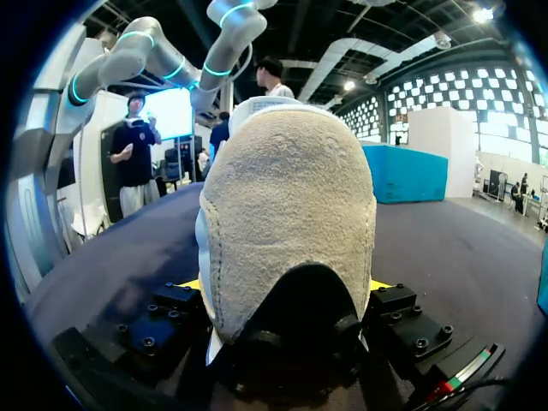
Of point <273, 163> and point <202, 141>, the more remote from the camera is point <202, 141>.
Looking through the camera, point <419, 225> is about 25.5 cm away.
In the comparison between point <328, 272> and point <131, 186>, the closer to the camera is point <328, 272>.
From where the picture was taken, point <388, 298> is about 6.6 cm away.
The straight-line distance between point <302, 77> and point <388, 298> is 725.5 cm.
